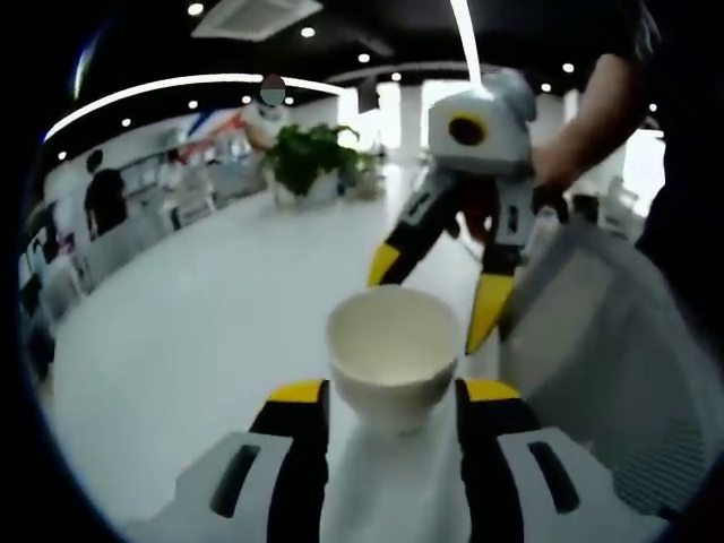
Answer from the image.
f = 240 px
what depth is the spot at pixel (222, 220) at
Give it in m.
0.761 m.
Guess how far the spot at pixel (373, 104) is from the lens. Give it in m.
1.713 m.
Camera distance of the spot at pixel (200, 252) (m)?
0.499 m.
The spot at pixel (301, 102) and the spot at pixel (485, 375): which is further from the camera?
The spot at pixel (301, 102).
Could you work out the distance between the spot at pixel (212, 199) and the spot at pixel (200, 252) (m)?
2.421 m.
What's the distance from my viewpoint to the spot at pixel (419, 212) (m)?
0.175 m.
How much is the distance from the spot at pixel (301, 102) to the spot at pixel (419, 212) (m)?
6.418 m.
